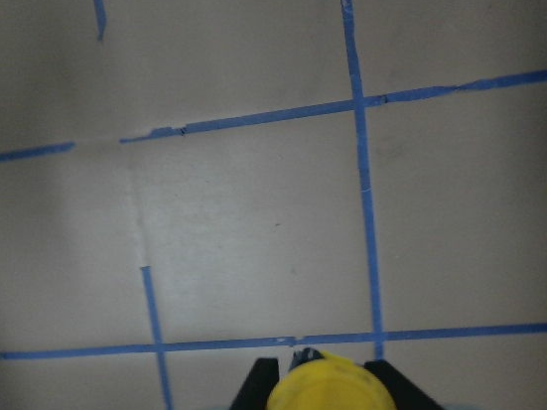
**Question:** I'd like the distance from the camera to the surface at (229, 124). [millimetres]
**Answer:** 467 millimetres.

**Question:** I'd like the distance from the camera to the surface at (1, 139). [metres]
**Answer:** 0.519 metres.

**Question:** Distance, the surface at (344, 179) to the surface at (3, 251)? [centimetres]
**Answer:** 40.4 centimetres.

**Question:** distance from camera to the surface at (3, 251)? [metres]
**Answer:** 0.544 metres.

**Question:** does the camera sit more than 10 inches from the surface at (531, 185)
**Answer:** Yes.

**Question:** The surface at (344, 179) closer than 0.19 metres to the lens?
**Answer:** No.

